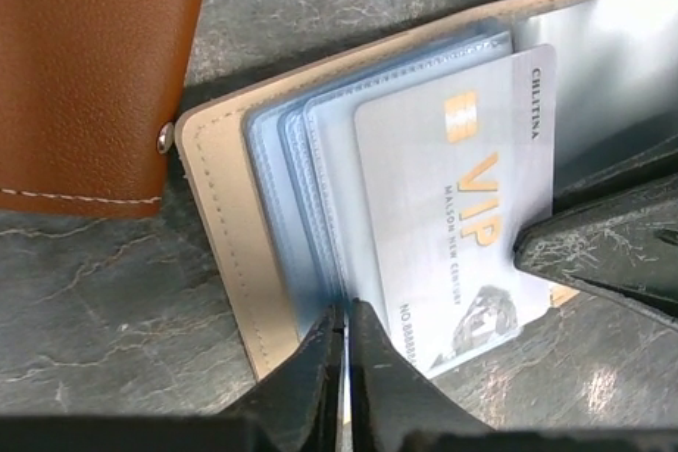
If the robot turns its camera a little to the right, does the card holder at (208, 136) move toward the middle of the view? no
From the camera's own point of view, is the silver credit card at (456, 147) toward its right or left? right
